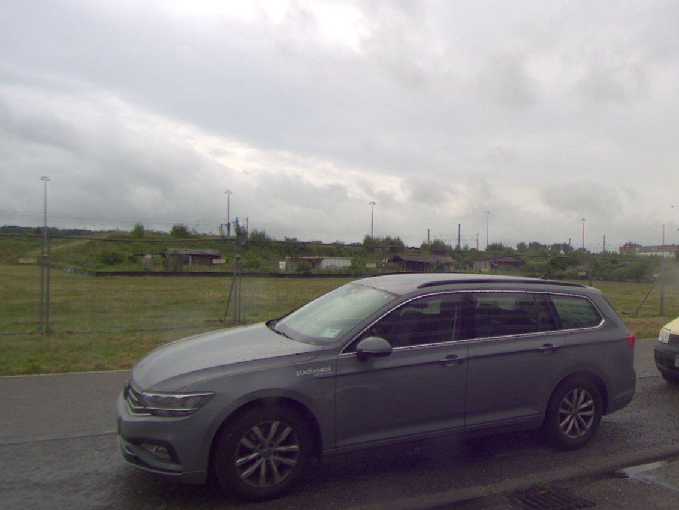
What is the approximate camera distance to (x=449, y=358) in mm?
4530

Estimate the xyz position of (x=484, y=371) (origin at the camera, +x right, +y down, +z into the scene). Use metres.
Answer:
(1.19, 0.92, 4.69)

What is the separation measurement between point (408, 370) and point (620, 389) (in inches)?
91.4

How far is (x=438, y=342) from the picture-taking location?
182 inches

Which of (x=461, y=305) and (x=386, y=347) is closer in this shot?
(x=386, y=347)

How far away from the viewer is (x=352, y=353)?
4363 millimetres

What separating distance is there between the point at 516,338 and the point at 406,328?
104 cm

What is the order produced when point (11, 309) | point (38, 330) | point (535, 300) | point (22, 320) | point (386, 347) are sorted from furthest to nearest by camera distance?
1. point (11, 309)
2. point (22, 320)
3. point (38, 330)
4. point (535, 300)
5. point (386, 347)

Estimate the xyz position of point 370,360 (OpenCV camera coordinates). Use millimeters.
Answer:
(237, 749, 4370)

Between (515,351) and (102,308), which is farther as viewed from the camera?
(102,308)

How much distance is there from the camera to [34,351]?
8.83 meters

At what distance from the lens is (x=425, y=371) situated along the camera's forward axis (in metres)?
4.51

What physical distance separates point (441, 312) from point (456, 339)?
25cm

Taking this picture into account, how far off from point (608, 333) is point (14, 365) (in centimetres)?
725

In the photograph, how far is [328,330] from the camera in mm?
4413

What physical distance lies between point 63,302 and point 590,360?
1581 centimetres

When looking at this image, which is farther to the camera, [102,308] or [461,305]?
[102,308]

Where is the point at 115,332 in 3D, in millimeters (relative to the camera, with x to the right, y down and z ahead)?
(-3801, 1308, 11034)

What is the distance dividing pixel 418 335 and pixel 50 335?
8.26 m

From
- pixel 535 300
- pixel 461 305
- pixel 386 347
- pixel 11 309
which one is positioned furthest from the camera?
pixel 11 309

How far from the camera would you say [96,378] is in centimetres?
743

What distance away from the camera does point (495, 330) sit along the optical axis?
4.83m

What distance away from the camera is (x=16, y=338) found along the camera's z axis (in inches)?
403
